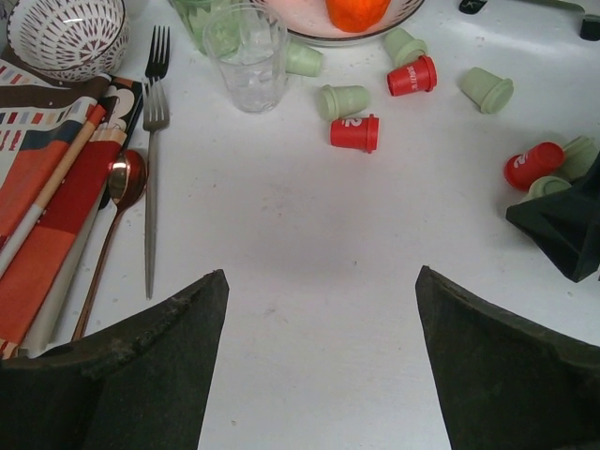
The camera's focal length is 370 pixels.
Q1. Before I do anything, I need to know how wide the red capsule is.
A: 2.7 cm
B: 4.9 cm
A1. A: 2.7 cm

Q2. How long is the red capsule at its longest point?
A: 1.1 cm
B: 4.4 cm
C: 0.5 cm
D: 2.1 cm
A2. B: 4.4 cm

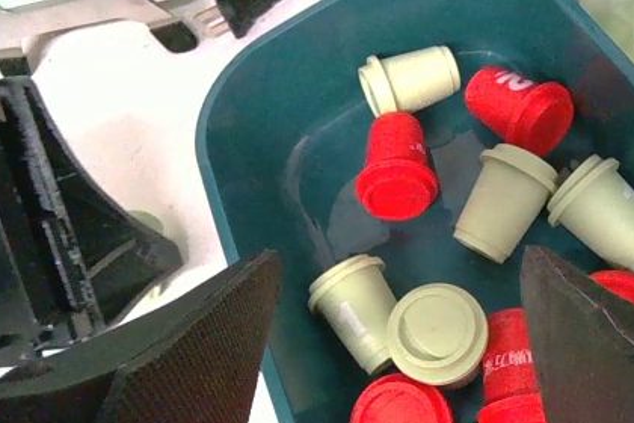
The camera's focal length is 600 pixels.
Q3. Before I do anything, I need to know how wide the green capsule @ (507,201) is.
A: 1.5 cm
B: 2.9 cm
C: 0.8 cm
D: 0.4 cm
A3. B: 2.9 cm

Q4. How long is the green capsule @ (507,201) at its longest point?
A: 4.6 cm
B: 6.8 cm
A4. A: 4.6 cm

